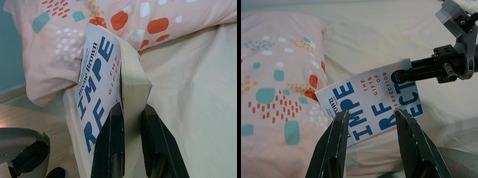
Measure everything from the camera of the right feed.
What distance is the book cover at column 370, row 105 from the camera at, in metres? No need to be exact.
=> Maybe 0.32 m.
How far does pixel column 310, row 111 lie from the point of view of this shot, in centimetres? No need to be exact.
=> I'd say 27 cm.
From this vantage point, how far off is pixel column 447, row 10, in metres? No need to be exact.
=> Looks like 0.21 m.
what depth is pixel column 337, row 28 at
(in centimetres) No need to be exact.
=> Somewhere near 68 cm.
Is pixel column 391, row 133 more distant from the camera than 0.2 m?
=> Yes
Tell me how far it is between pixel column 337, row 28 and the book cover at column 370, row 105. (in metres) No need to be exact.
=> Around 0.48 m.
